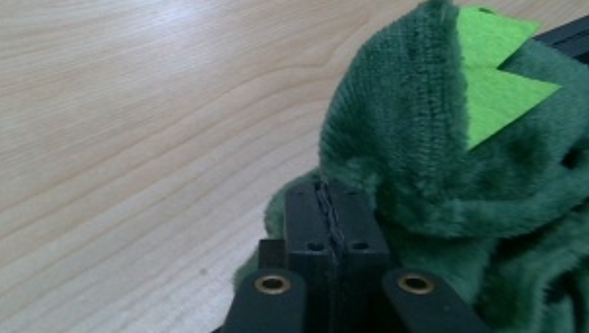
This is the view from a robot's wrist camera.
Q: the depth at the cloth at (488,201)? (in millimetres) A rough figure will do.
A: Maybe 112 millimeters.
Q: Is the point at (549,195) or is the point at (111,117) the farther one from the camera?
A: The point at (111,117), by depth.
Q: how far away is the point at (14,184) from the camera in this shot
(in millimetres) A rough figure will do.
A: Estimated at 160 millimeters.
